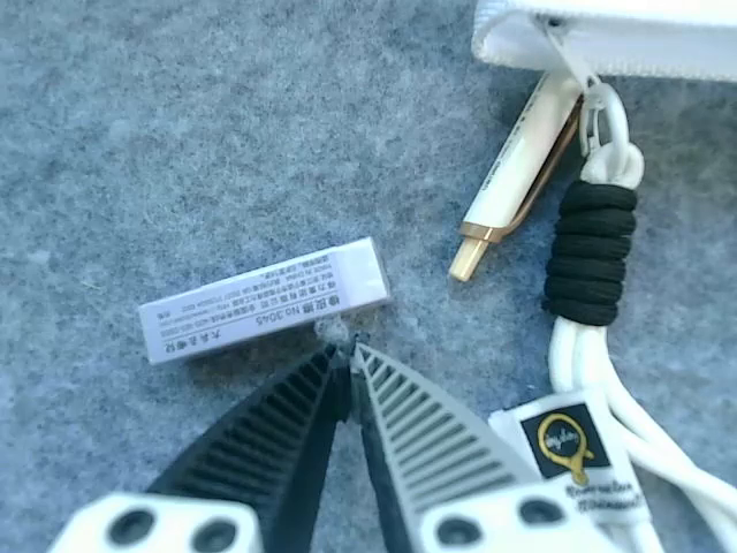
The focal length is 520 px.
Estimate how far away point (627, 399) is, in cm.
12.2
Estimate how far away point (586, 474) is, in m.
0.112
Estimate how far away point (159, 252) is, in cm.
14.2
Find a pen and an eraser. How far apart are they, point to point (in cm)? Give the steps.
Pen: pixel (518, 186), depth ≈ 12.6 cm
Eraser: pixel (266, 300), depth ≈ 12.3 cm
Offset across the image ≈ 6.6 cm
Depth offset = 12.6 - 12.3 = 0.3 cm
Straight-line distance = √(offset across the image² + depth offset²) = √(6.6² + 0.3²) = 6.6 cm
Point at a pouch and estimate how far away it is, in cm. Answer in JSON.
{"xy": [610, 39], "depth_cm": 10.8}
